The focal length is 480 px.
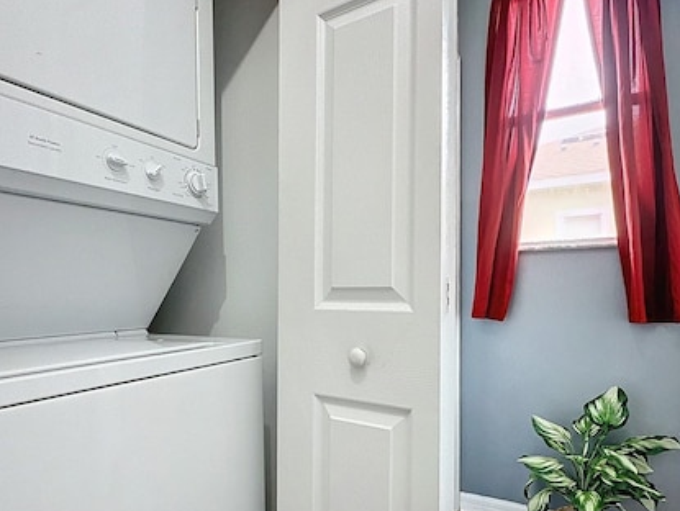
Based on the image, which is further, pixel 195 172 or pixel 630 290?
pixel 630 290

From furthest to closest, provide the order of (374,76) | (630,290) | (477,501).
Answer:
(477,501) > (630,290) > (374,76)

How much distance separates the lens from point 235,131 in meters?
1.40

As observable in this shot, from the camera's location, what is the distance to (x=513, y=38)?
224cm

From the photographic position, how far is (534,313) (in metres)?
2.13

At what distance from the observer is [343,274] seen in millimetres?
1008

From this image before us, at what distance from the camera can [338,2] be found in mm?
1055

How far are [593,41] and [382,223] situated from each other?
1667 mm

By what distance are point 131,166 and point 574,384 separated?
1.90 m

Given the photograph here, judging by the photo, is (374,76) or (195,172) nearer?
(374,76)

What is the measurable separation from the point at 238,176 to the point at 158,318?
20.3 inches

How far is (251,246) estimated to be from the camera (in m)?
1.34

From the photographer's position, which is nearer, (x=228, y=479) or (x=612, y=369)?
(x=228, y=479)

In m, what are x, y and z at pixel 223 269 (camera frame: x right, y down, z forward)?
(-0.33, 0.04, 1.39)

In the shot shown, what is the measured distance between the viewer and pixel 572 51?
2.18 meters

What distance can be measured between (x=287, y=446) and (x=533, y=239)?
5.22 feet

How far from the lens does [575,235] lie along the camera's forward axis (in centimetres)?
209

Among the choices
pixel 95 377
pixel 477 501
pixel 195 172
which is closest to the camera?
pixel 95 377

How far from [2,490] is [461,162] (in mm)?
2182

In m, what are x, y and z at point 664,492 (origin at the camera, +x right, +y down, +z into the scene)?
(1.30, 0.95, 1.81)

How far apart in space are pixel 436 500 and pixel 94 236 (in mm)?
875

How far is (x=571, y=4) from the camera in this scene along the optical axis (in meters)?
2.17

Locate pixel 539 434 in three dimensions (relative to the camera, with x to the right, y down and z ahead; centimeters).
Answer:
(82, 74, 189)
